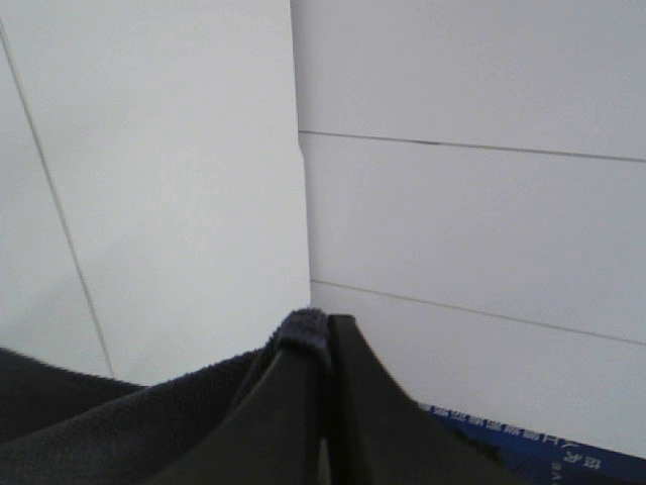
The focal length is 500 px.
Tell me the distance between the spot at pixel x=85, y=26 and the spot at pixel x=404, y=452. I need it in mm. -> Roughly 513 millimetres.
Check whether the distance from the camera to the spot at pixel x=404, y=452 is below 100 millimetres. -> Yep.
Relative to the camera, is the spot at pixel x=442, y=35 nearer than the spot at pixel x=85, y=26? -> Nope.
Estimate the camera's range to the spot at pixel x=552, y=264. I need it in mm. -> Roughly 987 millimetres.
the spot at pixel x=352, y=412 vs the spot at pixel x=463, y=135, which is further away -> The spot at pixel x=463, y=135.
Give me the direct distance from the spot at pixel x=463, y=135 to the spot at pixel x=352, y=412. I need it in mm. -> Roughly 895 millimetres.
